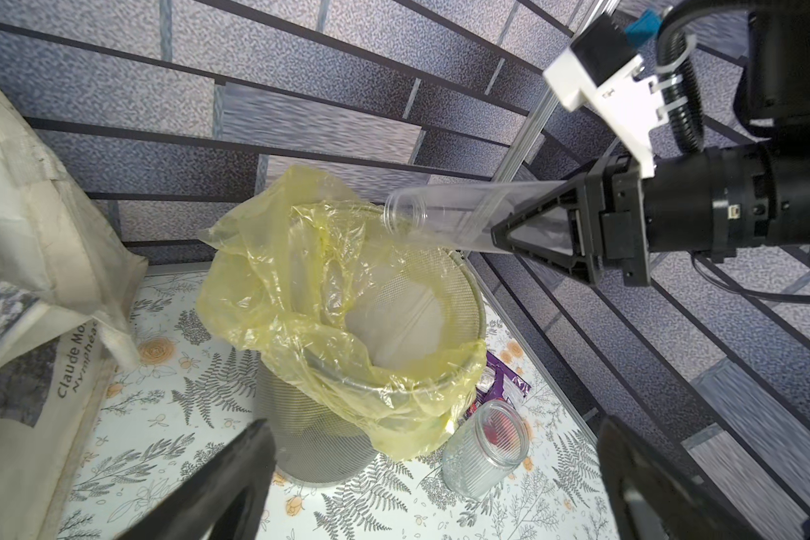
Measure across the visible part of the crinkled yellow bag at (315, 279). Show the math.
Physical span ≈ 26.0 cm
Endpoints: (224, 216), (474, 391)
Span in pixels = √((474 − 224)² + (391 − 216)²) = 305 px
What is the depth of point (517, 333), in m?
0.85
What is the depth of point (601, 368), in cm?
71.2
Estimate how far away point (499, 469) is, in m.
0.42
